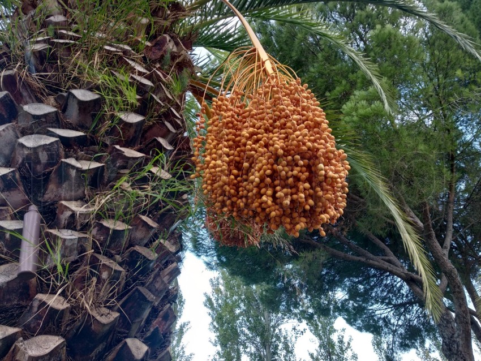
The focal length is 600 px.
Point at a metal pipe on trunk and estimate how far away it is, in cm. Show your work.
Position in the image: (29, 244)
Edges: (26, 279), (33, 205)
Span in the image = √((33 - 26)² + (279 - 205)²) = 74 px
True span ≈ 19.5 cm
Depth = focal length · true span / span in the image = 600 · 19.5 / 74 = 158.1 cm
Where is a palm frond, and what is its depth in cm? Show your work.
Position in the image: (303, 21)
Edges: (196, 25), (390, 91)
Span in the image = √((390 - 196)² + (91 - 25)²) = 205 px
True span ≈ 91.5 cm
Depth = focal length · true span / span in the image = 600 · 91.5 / 205 = 267.8 cm
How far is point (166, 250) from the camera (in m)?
1.810
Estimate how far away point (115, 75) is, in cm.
180.2
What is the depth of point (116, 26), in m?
1.880
